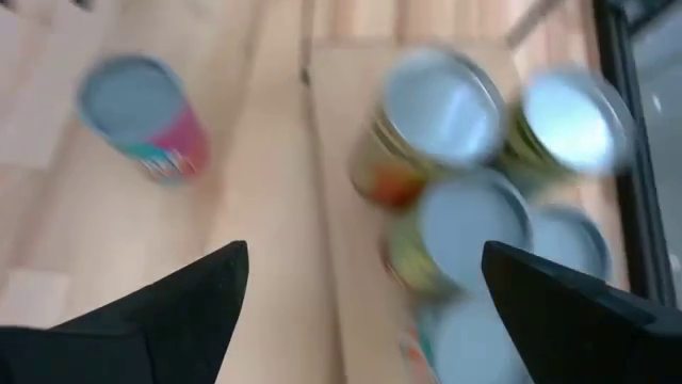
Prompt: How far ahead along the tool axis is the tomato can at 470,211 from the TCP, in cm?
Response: about 7.7 centimetres

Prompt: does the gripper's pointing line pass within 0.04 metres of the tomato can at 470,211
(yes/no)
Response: no

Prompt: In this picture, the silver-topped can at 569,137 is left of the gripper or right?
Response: right

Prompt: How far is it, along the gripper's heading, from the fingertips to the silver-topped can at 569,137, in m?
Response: about 0.097 metres

